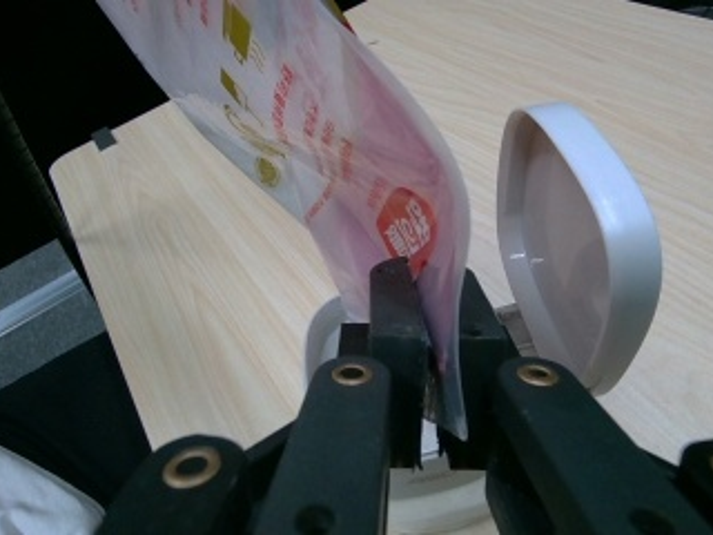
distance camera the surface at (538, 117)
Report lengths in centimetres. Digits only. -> 12.5
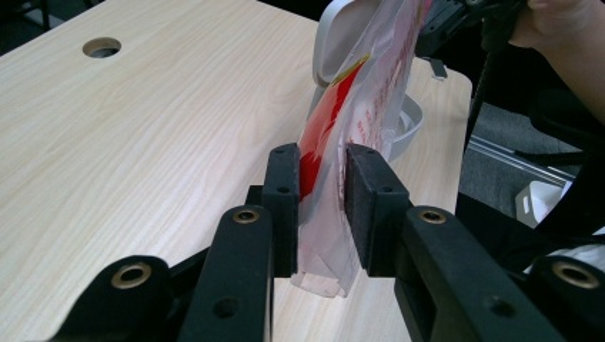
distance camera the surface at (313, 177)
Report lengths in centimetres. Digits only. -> 10.5
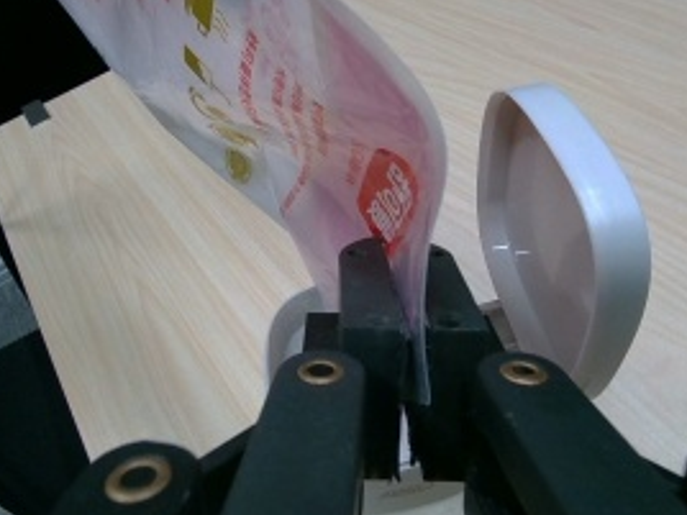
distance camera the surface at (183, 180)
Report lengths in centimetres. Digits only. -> 43.5
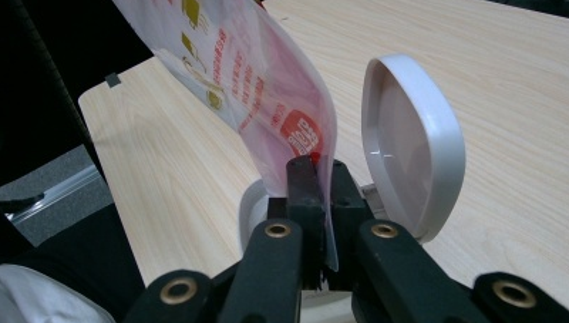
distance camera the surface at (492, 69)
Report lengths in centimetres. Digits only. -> 37.1
